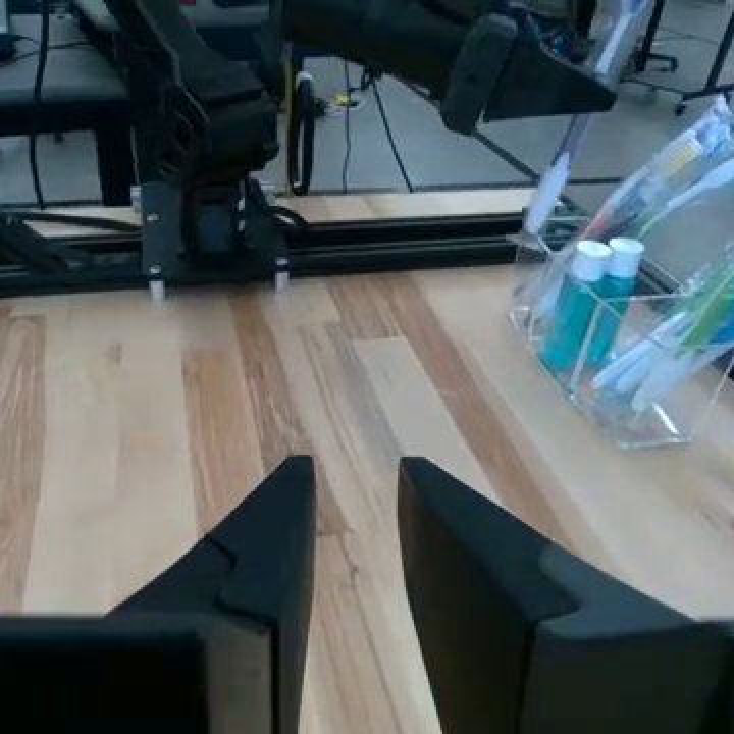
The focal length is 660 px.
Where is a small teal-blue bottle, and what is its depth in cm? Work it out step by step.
Position in the image: (575, 298)
Edges: (553, 371), (595, 244)
Apparent size = √((595 - 553)² + (371 - 244)²) = 134 px
Real size ≈ 9.5 cm
Distance from the camera = focal length · real size / apparent size = 660 · 9.5 / 134 = 46.8 cm
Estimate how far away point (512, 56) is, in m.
0.37
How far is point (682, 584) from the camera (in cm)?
34.3
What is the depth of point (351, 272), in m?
0.61
